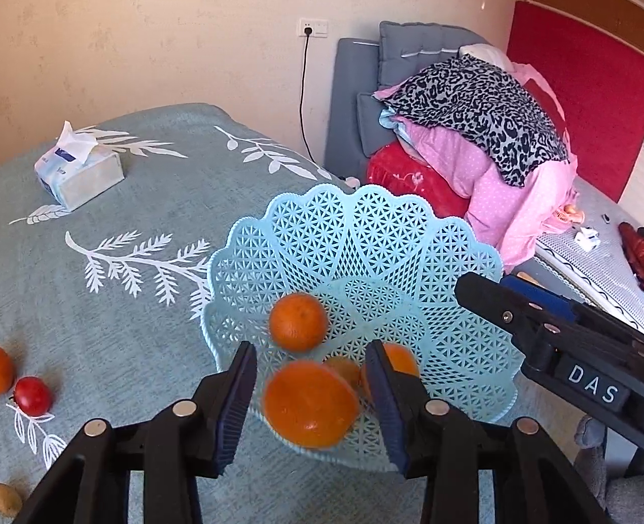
Which is nearest the camera out of the surface at [165, 72] and the light blue lattice basket at pixel [416, 238]? light blue lattice basket at pixel [416, 238]
How far is the light blue lattice basket at pixel [416, 238] located from the blurred orange at pixel [309, 403] (centimeters)? No need to be exact. Just the number. 19
What's the camera depth reading for the surface at [461, 238] (centimeters)? No need to be exact. Just the number. 24
Report the depth value at the blurred orange at pixel [309, 403]. Use centimeters. No need to be exact. Just the number. 11
What distance is the tissue box at pixel [78, 175] from the camera at (centimeters)? No need to be exact. Just the number. 27
For this image, determine the depth of the surface at [173, 256]. Use centimeters. No need to be exact. Just the number. 26
